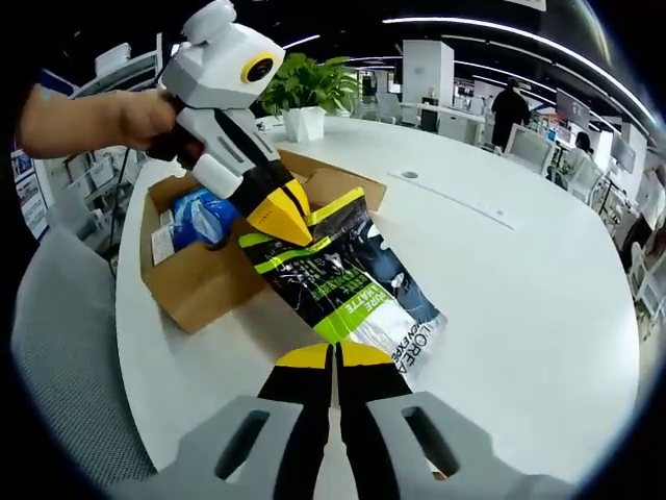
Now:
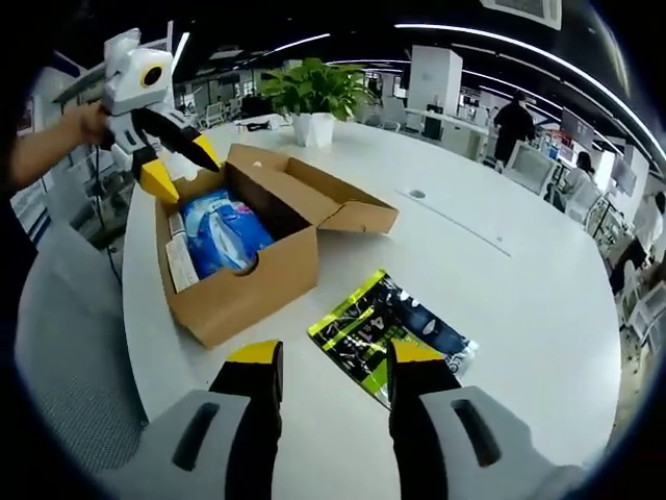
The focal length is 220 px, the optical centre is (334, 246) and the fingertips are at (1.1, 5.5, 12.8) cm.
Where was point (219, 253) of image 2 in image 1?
[197, 235]
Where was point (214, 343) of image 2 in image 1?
[196, 327]
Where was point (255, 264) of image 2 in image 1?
[226, 237]
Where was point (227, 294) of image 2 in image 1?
[202, 271]
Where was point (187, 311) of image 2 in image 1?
[163, 291]
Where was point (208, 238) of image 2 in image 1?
[190, 223]
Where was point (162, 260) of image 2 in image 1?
[145, 246]
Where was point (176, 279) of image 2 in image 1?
[156, 261]
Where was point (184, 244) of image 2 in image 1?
[169, 233]
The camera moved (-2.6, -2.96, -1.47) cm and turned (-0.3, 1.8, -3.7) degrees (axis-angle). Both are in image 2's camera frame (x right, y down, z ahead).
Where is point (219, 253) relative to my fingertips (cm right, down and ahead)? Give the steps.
Same point in image 1: (197, 235)
Lens distortion: too large to triangulate
Depth by eye ≈ 20.3 cm
Right of the camera ≈ -11.8 cm
Down from the camera ≈ 0.7 cm
From the fingertips = (right, down, depth) - fingertips = (-11.8, 0.7, 20.3) - (1.1, 5.5, 12.8) = (-12.9, -4.8, 7.5) cm
Would closing now pinch that exact spot? no
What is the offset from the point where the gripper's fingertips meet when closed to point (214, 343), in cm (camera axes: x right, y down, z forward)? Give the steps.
Same point in image 1: (196, 327)
Lens distortion: too large to triangulate
Depth by eye ≈ 19.3 cm
Right of the camera ≈ -12.8 cm
Down from the camera ≈ 10.3 cm
From the fingertips = (right, down, depth) - fingertips = (-12.8, 10.3, 19.3) - (1.1, 5.5, 12.8) = (-13.9, 4.8, 6.5) cm
Would closing now pinch that exact spot? no
